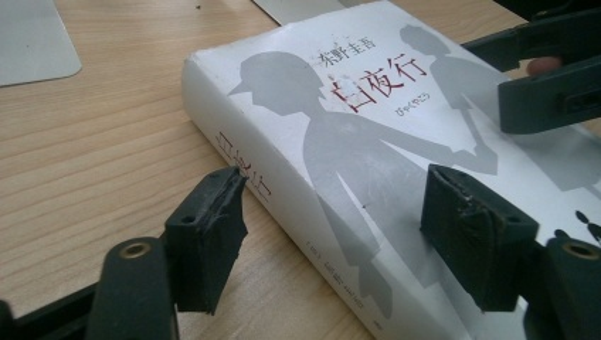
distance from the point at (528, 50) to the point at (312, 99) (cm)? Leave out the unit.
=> 14.4
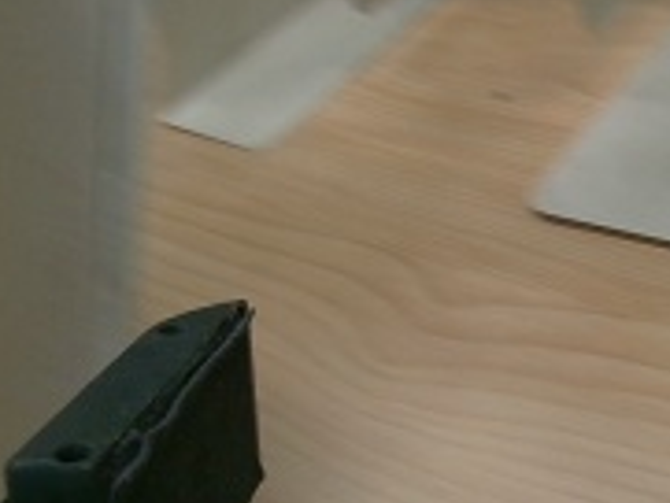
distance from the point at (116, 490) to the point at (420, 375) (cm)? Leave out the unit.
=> 16.0
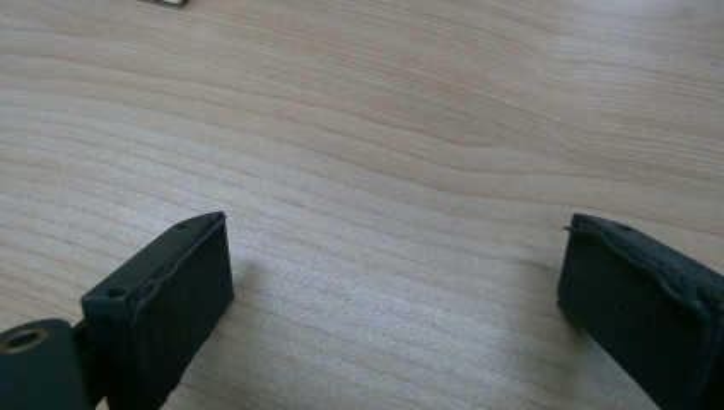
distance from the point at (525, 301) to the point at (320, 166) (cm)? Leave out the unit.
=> 7.0
